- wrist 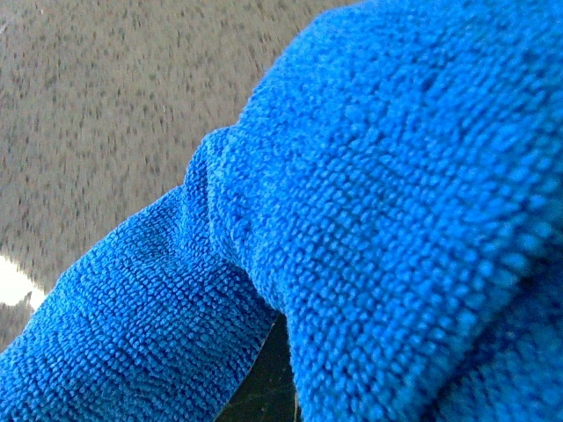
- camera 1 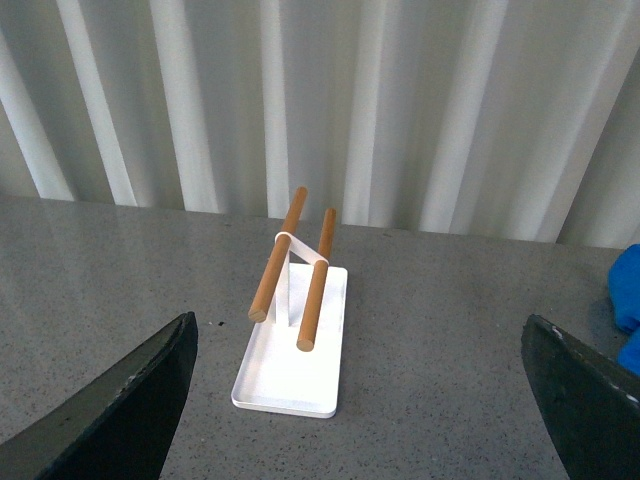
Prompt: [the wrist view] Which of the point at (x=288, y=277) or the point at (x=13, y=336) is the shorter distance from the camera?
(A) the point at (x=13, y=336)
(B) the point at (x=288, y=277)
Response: B

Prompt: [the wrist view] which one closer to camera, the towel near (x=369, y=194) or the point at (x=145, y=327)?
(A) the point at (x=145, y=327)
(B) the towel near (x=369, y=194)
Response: B

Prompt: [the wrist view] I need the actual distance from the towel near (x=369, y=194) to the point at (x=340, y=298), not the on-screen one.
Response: 0.7 inches

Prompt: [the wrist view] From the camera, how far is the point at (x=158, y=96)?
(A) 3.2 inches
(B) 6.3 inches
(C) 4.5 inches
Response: B

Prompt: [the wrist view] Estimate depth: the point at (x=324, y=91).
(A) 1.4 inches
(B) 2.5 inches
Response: B

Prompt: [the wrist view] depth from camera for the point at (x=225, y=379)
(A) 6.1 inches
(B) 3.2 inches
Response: B

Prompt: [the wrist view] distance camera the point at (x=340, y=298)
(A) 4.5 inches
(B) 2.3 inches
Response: B

